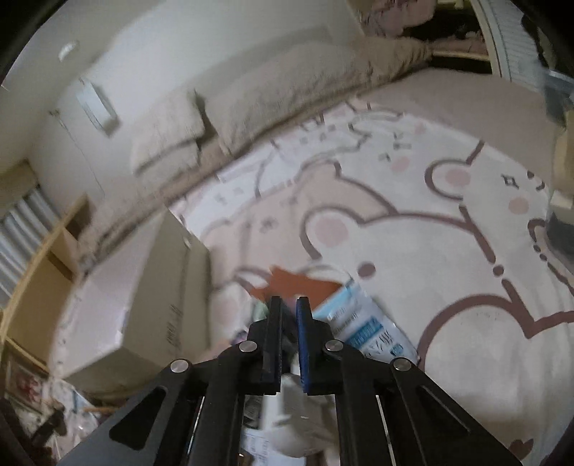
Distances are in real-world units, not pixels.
Input: Distance between point (x=163, y=318) and point (x=238, y=212) please
Output: 0.282m.
Input: which one is more distant point (x=437, y=125) or point (x=268, y=130)
Output: Point (x=268, y=130).
Input: Camera distance of point (x=238, y=212)?
Output: 0.443m.
Input: Which has the lower depth value, point (x=203, y=254) or point (x=120, y=122)?
Output: Point (x=203, y=254).
Input: Is point (x=279, y=91) nearer than 0.26m to the camera or not? Yes or no?
Output: No.
Input: what is distance between point (x=120, y=122) and point (x=279, y=91)
Output: 0.889m.
Input: What distance is there between point (x=203, y=254) and point (x=437, y=125)?
Output: 0.523m.
Input: From where this photo was taken, how far away is point (x=163, y=318)?
Output: 0.206m.
